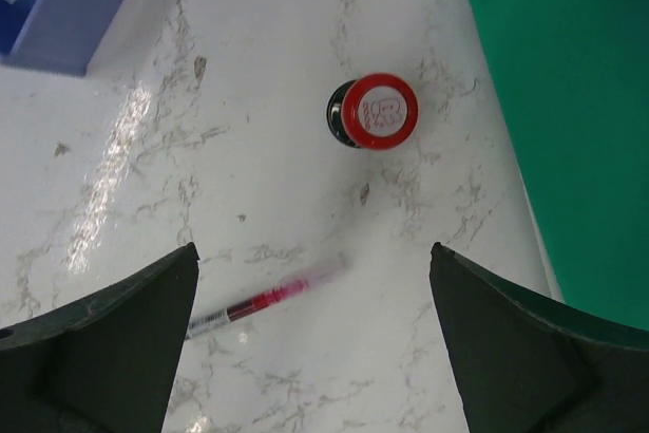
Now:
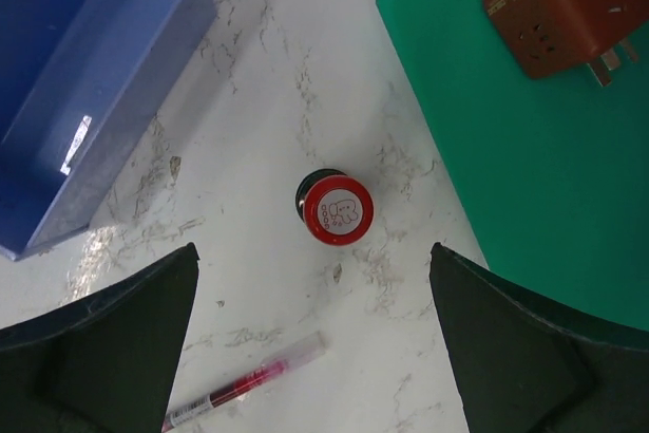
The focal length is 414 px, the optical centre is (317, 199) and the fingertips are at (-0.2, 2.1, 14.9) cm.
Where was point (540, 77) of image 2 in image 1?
out of view
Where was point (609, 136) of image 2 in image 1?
out of view
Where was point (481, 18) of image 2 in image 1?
out of view
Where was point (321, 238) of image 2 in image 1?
[357, 140]
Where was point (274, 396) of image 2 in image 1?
[292, 314]
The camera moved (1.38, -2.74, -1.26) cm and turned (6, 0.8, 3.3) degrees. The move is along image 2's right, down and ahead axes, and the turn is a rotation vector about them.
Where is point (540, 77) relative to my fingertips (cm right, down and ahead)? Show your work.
In image 1: out of view, so can't triangulate
Estimated depth: about 23.2 cm
Right of the camera = (x - centre x) * depth / focal length = (540 - 317) * 23.2 / 414 = 12.5 cm
Down from the camera = (y - centre y) * depth / focal length = (77 - 199) * 23.2 / 414 = -6.8 cm
From the fingertips = (right, down, depth) - fingertips = (12.5, -6.8, 23.2) - (-0.2, 2.1, 14.9) = (12.7, -8.9, 8.3) cm
Between the fingers? no
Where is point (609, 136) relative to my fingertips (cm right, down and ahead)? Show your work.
In image 1: out of view, so can't triangulate
Estimated depth: about 24.9 cm
Right of the camera: about 17.8 cm
Down from the camera: about -3.8 cm
From the fingertips = (right, down, depth) - fingertips = (17.8, -3.8, 24.9) - (-0.2, 2.1, 14.9) = (18.0, -5.9, 10.0) cm
Between the fingers? no
